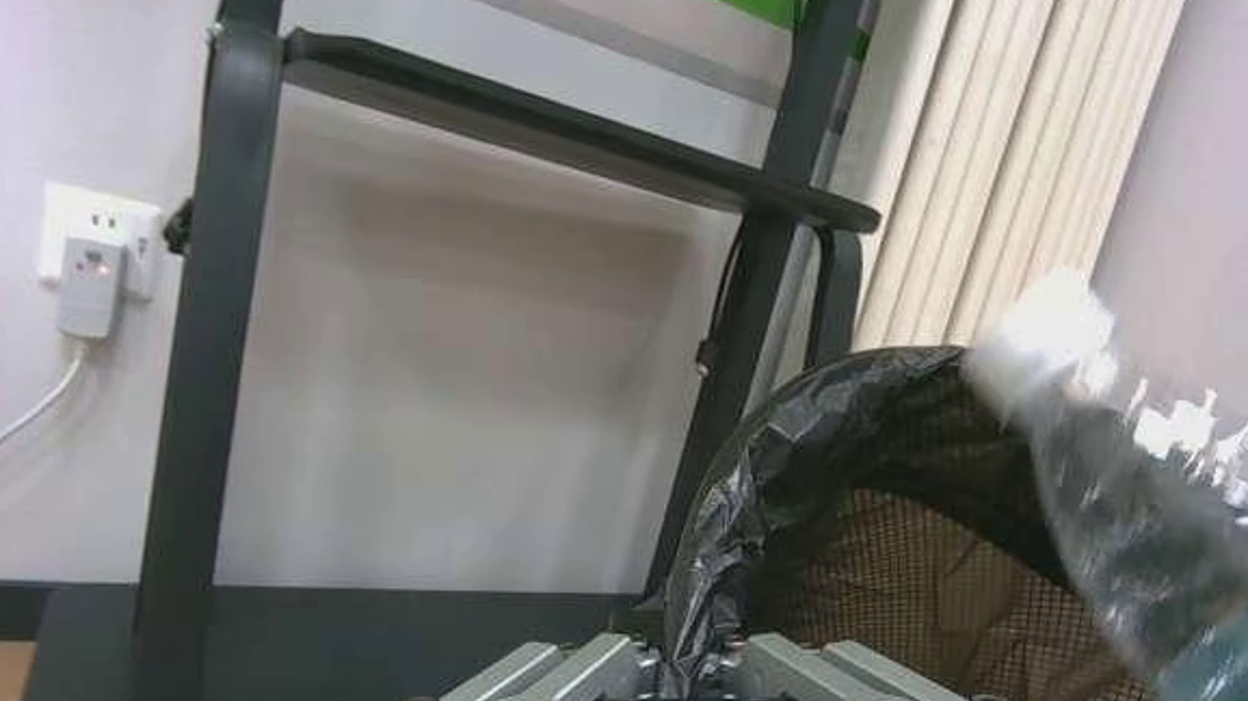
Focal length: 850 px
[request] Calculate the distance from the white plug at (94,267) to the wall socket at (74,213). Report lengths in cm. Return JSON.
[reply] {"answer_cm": 5.2}
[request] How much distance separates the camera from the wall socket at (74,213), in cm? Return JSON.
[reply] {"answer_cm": 73.3}
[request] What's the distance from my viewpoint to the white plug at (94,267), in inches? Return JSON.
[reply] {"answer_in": 28.6}
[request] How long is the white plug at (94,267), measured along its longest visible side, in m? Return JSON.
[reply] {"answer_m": 0.083}
